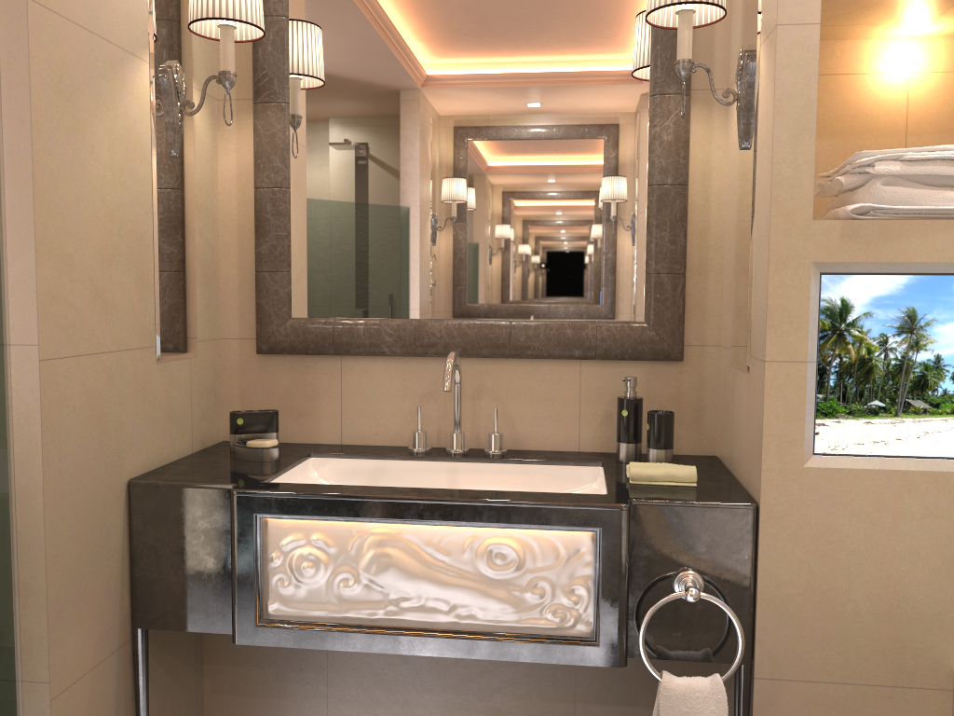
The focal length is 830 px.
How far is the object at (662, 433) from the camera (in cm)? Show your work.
Endpoints: (660, 409), (659, 462)
Actual size ≈ 12.5 cm
Size in the image = √((660 − 659)² + (462 − 409)²) = 53 px
Depth = focal length × actual size / size in the image = 830 × 12.5 / 53 = 195.8 cm
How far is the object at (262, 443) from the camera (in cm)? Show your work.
Endpoints: (245, 443), (279, 443)
Actual size ≈ 8.2 cm
Size in the image = 279 − 245 = 34 px
Depth = focal length × actual size / size in the image = 830 × 8.2 / 34 = 200.2 cm
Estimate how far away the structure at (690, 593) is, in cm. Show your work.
Endpoints: (683, 569), (725, 683)
Actual size ≈ 24.0 cm
Size in the image = √((725 − 683)² + (683 − 569)²) = 121 px
Depth = focal length × actual size / size in the image = 830 × 24.0 / 121 = 164.6 cm
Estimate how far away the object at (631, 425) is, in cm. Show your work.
Endpoints: (628, 377), (627, 463)
Actual size ≈ 21.2 cm
Size in the image = √((628 − 627)² + (463 − 377)²) = 86 px
Depth = focal length × actual size / size in the image = 830 × 21.2 / 86 = 204.6 cm
